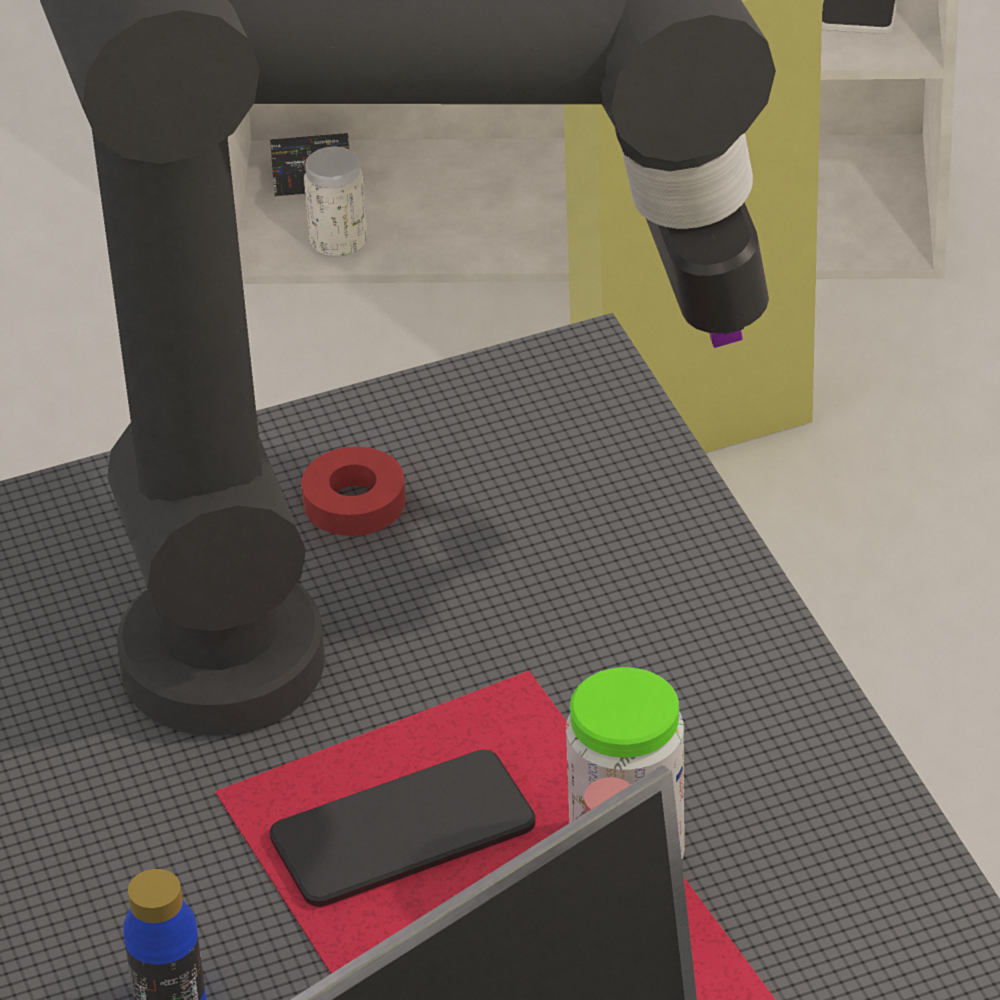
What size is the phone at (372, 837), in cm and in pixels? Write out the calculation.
Physical size ≈ 15.3 cm
Edge pixels: (287, 868), (517, 786)
Size in the image = √((517 - 287)² + (868 - 786)²) = 244 px
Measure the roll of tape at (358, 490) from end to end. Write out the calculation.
Physical size ≈ 6.8 cm
Edge pixels: (302, 495), (404, 487)
Size in the image = √((404 - 302)² + (495 - 487)²) = 102 px
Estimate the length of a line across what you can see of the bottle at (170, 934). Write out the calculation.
Physical size ≈ 4.2 cm
Edge pixels: (124, 941), (196, 931)
Size in the image = √((196 - 124)² + (941 - 931)²) = 73 px
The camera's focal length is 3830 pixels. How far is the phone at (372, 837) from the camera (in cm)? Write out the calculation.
Distance from the camera = focal length · physical size / size in the image = 3830 · 15.3 / 244 = 240.2 cm
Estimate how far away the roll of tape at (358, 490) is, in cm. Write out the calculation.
Distance from the camera = focal length · physical size / size in the image = 3830 · 6.8 / 102 = 255.3 cm
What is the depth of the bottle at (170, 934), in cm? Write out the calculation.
Distance from the camera = focal length · physical size / size in the image = 3830 · 4.2 / 73 = 220.4 cm
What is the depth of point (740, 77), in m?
2.197
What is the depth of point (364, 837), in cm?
233.1
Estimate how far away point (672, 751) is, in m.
2.234
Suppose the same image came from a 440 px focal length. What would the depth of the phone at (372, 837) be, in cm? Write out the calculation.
Distance from the camera = focal length · physical size / size in the image = 440 · 15.3 / 244 = 27.6 cm
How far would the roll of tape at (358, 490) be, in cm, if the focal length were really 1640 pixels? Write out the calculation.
Distance from the camera = focal length · physical size / size in the image = 1640 · 6.8 / 102 = 109.3 cm
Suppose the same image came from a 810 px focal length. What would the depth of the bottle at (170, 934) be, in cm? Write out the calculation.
Distance from the camera = focal length · physical size / size in the image = 810 · 4.2 / 73 = 46.6 cm
